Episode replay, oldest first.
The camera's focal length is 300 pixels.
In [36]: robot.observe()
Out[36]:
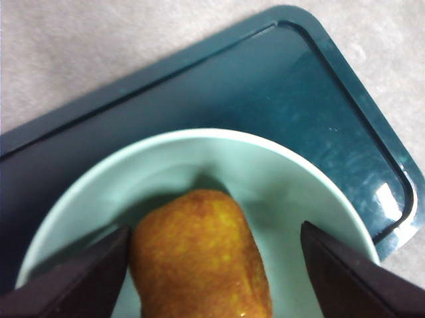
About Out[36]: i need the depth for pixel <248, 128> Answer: around 176 mm
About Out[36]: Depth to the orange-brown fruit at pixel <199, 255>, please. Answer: around 105 mm
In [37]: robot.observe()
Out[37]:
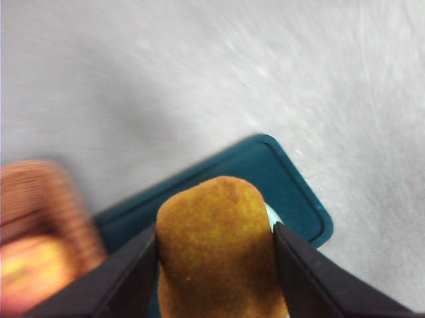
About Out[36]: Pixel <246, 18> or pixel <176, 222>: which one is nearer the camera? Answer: pixel <176, 222>
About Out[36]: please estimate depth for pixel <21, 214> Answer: around 146 mm
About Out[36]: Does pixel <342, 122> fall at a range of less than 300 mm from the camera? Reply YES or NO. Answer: YES
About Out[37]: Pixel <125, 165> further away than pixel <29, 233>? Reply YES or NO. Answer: YES
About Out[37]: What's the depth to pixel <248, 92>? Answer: around 447 mm
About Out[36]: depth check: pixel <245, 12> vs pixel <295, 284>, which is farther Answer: pixel <245, 12>
